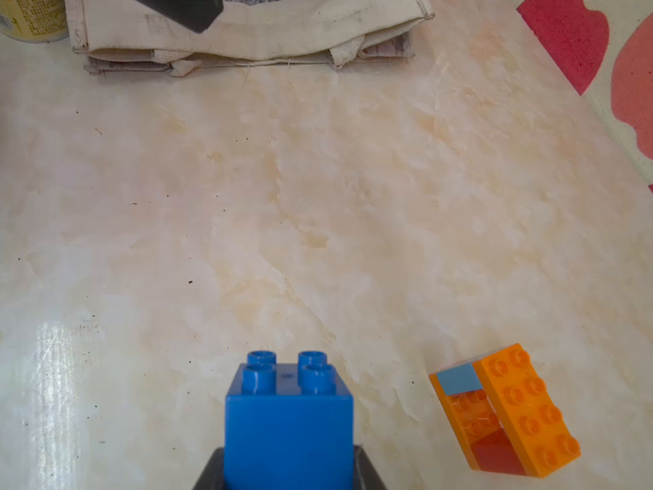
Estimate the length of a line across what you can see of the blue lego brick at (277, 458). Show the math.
Actual span ≈ 3.0 cm
Edges: (223, 458), (353, 459)
Span in the image = √((353 − 223)² + (459 − 458)²) = 130 px
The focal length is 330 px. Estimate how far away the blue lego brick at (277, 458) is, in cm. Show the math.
Distance from the camera = focal length × actual span / span in the image = 330 × 3.0 / 130 = 7.6 cm
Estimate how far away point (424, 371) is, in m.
0.257
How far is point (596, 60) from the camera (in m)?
0.448
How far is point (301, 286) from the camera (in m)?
0.265
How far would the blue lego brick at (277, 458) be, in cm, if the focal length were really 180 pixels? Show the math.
Distance from the camera = focal length × actual span / span in the image = 180 × 3.0 / 130 = 4.2 cm
